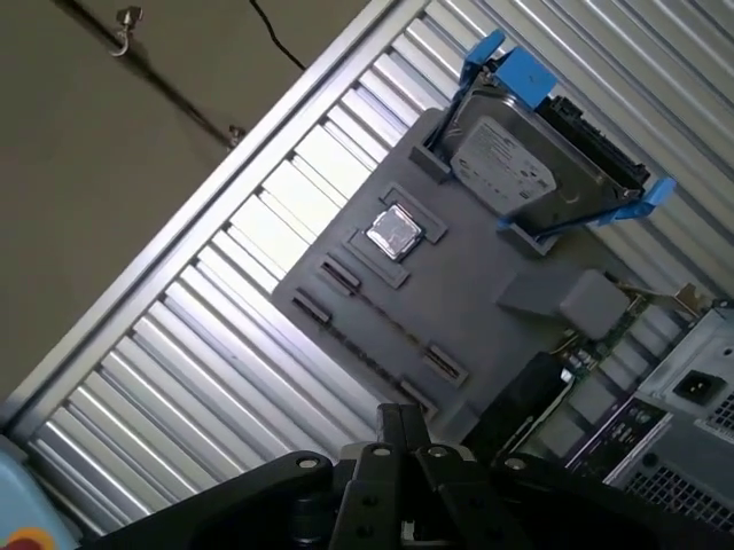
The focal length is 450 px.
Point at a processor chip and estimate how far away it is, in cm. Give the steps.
Location: (393, 232)
Endpoints: (379, 248), (410, 215)
Size in the image = √((410 − 379)² + (248 − 215)²) = 45 px
Physical size ≈ 3.5 cm
Distance = focal length × physical size ÷ size in the image = 450 × 3.5 ÷ 45 = 35.0 cm
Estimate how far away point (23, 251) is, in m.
1.137
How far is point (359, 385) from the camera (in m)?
0.373
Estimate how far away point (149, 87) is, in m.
1.113
